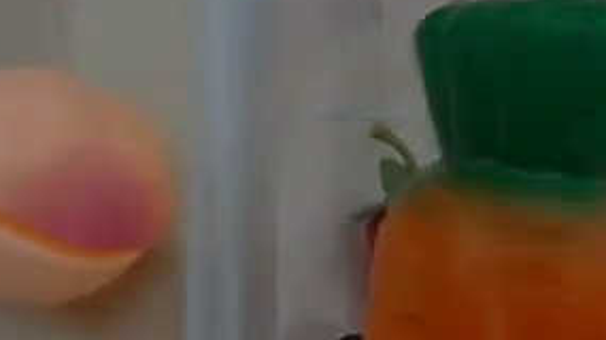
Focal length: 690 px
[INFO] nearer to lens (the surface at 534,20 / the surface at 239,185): The surface at 534,20.
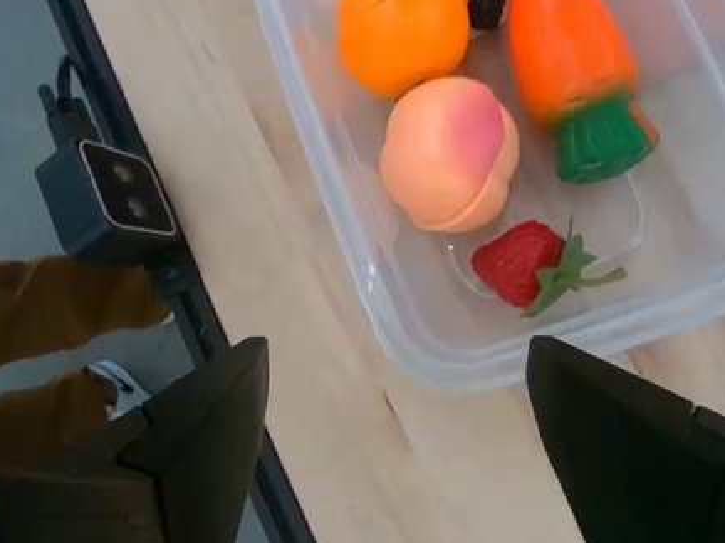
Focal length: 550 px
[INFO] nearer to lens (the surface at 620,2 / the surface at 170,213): The surface at 620,2.
